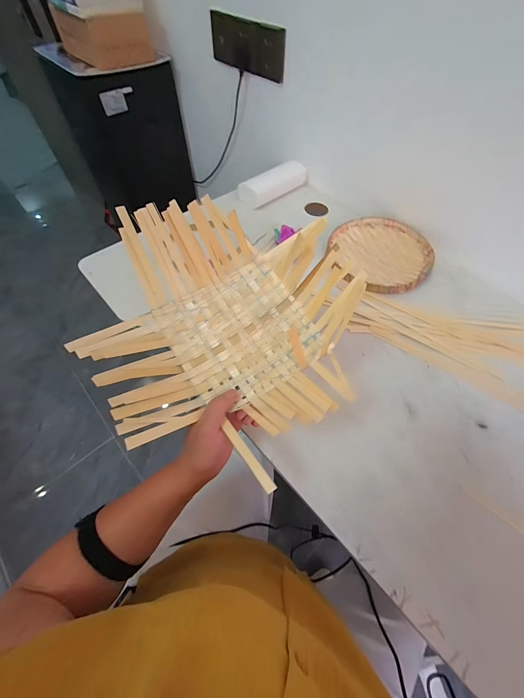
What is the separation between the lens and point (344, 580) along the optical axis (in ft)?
1.840

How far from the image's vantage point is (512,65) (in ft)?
1.485

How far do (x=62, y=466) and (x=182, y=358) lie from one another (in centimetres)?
107.3

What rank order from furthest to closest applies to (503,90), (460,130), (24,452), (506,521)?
(24,452) > (460,130) > (503,90) > (506,521)

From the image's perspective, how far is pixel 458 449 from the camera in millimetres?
387

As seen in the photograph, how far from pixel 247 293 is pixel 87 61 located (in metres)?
0.957

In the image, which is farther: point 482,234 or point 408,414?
point 482,234

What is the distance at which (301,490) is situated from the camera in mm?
356

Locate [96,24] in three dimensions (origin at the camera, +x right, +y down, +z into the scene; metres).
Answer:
(-0.419, -0.823, 0.692)

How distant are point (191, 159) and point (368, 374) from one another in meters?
1.105

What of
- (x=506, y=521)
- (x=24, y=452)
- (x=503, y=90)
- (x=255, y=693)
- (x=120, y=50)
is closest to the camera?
(x=255, y=693)

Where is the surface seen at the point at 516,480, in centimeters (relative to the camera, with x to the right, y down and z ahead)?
(33.9, 17.6, 36.4)

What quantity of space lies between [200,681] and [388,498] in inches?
10.81

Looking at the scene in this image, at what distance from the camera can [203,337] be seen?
1.128 feet

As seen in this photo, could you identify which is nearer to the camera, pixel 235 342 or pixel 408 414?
pixel 235 342

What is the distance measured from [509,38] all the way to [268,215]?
0.479 meters

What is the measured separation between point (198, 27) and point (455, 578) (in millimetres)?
1363

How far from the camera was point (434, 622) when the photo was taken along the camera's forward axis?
0.292 meters

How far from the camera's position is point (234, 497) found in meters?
0.521

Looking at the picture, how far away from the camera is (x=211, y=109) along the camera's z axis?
95.5cm

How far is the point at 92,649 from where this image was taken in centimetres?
18.1

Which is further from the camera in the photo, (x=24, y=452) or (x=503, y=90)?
(x=24, y=452)

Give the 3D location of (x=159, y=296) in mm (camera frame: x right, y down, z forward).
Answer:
(-127, -65, 336)
